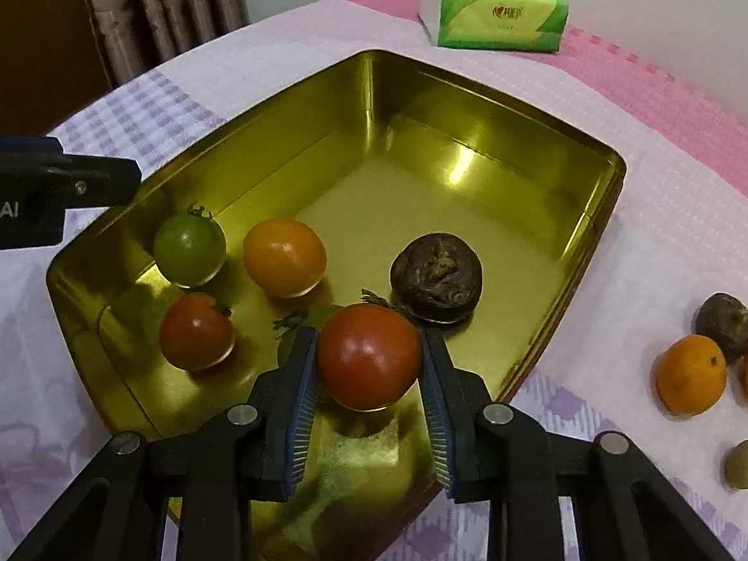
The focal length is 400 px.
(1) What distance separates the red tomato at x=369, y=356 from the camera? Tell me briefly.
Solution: Close to 9.9 cm.
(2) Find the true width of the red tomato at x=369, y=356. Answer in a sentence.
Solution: That'd be about 2.8 cm.
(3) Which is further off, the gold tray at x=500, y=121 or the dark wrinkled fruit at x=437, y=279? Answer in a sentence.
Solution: The gold tray is further away.
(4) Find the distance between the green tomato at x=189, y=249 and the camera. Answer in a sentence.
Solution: It's about 16.6 cm away.
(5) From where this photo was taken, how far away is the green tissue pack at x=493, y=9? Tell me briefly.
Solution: Close to 30.6 cm.
